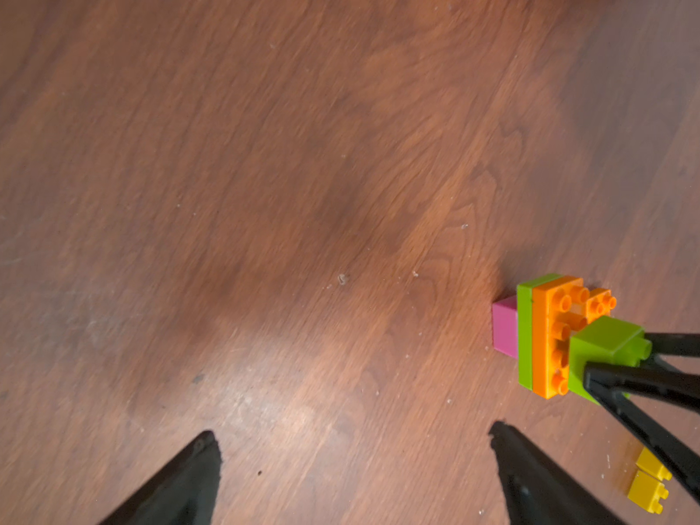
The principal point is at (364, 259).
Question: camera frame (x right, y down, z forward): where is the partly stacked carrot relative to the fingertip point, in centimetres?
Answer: (10.5, -1.5, 7.4)

